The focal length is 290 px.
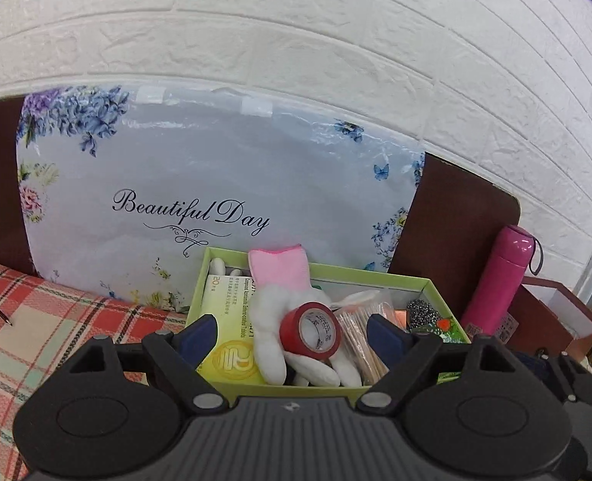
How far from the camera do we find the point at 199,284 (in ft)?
0.791

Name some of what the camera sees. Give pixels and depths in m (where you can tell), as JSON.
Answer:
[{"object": "red tape roll", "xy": [311, 329], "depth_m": 0.217}, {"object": "pink flask", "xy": [500, 281], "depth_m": 0.320}, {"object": "plaid cloth", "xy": [46, 334]}, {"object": "metal scrubber", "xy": [420, 313], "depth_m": 0.287}, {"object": "yellow medicine box", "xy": [228, 334], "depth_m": 0.211}, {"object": "green box", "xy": [326, 390], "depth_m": 0.176}]

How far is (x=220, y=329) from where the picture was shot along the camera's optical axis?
215 millimetres

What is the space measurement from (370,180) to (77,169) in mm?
323

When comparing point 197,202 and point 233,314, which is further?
point 197,202

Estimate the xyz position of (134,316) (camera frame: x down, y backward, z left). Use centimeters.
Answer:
(9.0, -29.2, 19.3)

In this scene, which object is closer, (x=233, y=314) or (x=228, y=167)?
(x=233, y=314)

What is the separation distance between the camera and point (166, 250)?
0.298 metres

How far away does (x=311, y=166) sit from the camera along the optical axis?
0.907 feet

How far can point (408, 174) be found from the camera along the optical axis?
0.290 m

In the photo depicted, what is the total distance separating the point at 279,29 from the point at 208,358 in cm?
30.7

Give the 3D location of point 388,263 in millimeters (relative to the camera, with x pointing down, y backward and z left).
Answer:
(28, -339, -114)

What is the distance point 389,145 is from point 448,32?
17.8cm

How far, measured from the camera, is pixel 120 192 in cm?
26.0

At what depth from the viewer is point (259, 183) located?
0.911 ft

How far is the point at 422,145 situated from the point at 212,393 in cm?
33.0

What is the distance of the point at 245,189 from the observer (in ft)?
0.914
